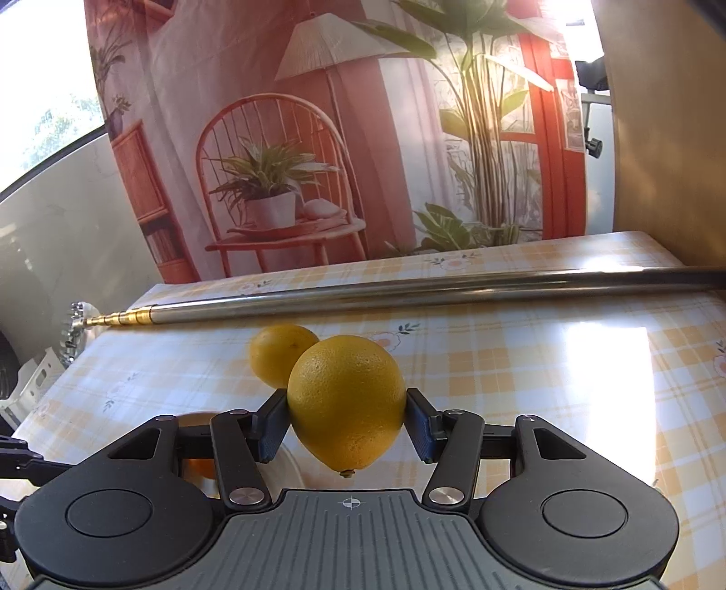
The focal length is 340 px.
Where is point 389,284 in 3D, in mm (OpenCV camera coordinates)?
(42, -32, 334)

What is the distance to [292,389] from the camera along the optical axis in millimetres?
125

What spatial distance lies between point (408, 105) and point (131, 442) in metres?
0.685

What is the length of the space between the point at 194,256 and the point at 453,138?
0.769 meters

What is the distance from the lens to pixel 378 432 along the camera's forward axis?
11.6 centimetres

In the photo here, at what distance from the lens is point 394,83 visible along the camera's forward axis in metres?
0.540

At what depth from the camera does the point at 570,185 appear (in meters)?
0.534

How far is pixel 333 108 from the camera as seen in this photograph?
60.3cm

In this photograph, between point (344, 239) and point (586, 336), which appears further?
point (344, 239)

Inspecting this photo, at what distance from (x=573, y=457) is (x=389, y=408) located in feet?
0.220

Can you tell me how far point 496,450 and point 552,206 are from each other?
66.4 cm

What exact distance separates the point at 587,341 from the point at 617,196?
1.225 feet

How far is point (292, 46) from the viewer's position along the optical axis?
52.9 cm

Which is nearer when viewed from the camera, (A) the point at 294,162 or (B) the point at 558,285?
(B) the point at 558,285

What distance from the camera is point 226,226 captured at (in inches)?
33.50

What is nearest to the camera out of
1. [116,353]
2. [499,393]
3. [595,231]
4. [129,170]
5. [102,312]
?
[499,393]

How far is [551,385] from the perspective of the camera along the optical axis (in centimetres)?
20.9

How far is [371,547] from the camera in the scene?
0.045 metres

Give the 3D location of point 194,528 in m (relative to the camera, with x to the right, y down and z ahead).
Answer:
(-0.026, 0.036, 0.045)

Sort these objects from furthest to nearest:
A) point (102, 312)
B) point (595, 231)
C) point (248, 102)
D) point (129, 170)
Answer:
point (102, 312) > point (129, 170) > point (248, 102) > point (595, 231)

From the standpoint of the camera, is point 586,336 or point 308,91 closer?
point 586,336

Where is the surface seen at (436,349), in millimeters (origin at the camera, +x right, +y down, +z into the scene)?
(74, 27, 279)

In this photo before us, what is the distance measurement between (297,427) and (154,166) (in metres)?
0.968
